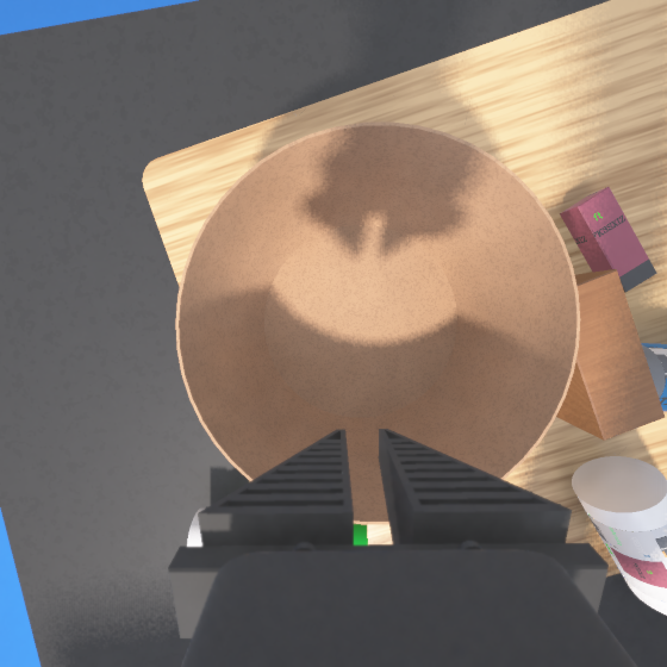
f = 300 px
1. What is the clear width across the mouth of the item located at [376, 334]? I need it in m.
0.18
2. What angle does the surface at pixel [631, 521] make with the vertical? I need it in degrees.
57
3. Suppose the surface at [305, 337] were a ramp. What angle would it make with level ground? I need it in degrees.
0
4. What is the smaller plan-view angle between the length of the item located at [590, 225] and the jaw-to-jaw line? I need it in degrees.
58
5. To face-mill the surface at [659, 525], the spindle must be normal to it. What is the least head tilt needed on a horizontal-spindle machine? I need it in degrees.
84
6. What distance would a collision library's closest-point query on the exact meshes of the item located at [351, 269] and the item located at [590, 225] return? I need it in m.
0.09
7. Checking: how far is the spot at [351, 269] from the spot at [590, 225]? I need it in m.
0.17
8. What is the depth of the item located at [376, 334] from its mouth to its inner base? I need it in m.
0.09
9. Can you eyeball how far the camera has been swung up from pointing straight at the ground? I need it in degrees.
5
